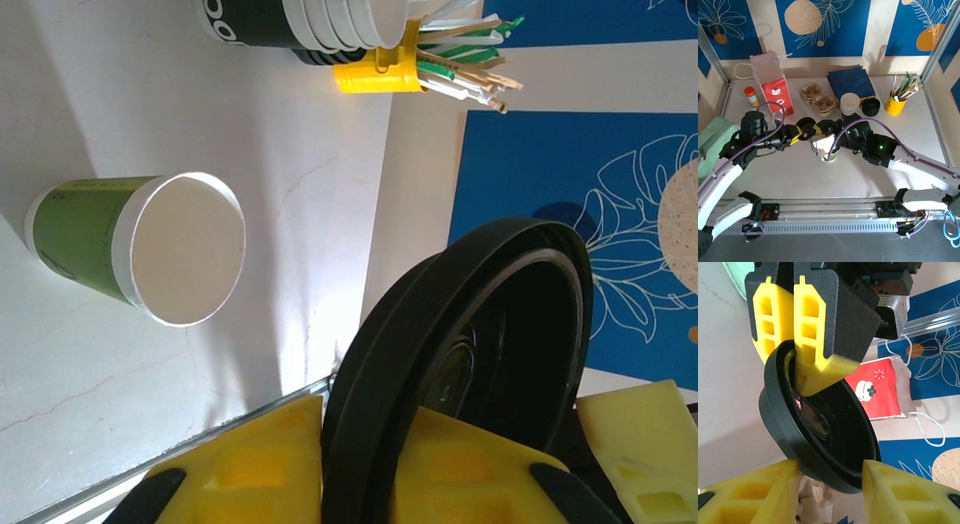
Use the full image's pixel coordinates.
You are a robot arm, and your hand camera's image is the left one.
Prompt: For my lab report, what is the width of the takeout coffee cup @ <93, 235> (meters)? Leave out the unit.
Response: 0.068

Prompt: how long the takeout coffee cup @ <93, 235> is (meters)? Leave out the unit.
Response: 0.129

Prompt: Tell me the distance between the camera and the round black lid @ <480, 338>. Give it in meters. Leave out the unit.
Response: 0.156

